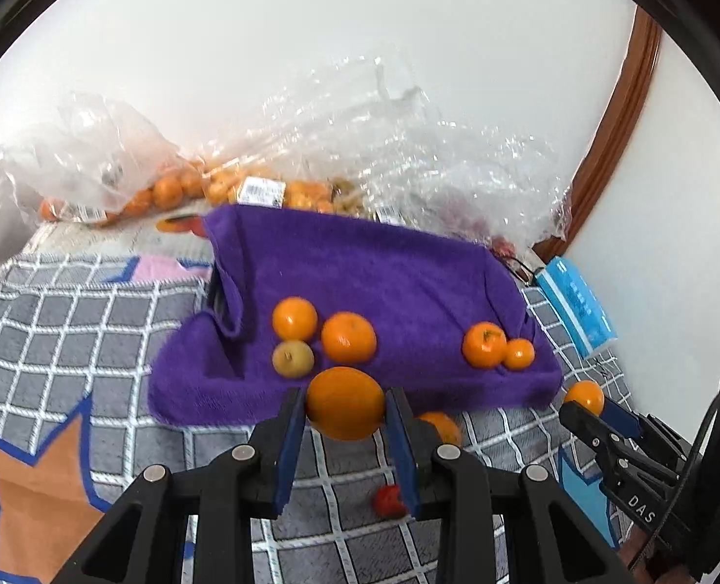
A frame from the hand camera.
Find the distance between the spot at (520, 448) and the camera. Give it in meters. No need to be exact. 0.21 m.
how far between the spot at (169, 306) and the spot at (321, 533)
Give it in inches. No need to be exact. 8 in.
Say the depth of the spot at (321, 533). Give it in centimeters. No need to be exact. 13 cm.
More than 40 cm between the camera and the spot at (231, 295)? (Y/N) N.
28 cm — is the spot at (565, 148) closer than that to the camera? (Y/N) N.
